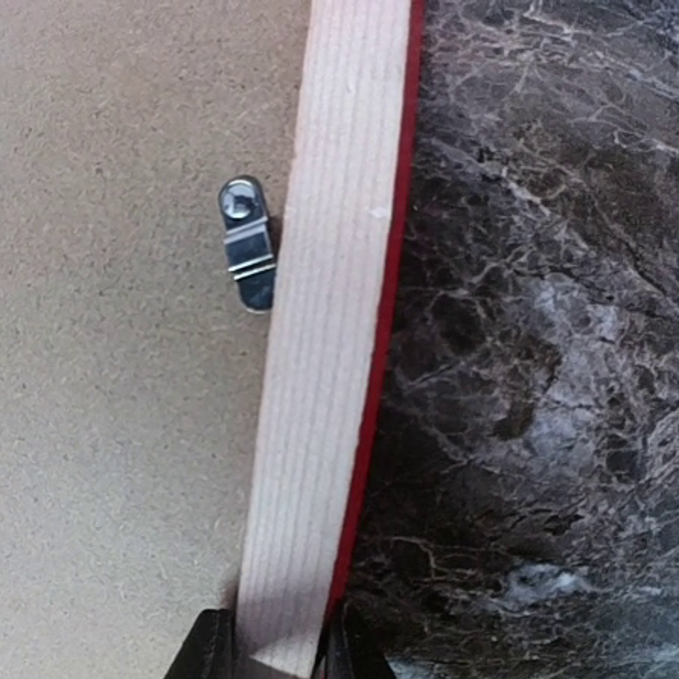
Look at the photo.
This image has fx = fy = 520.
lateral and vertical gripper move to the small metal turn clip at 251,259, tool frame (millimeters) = left by 5, up by 66
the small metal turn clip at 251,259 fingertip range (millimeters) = 70
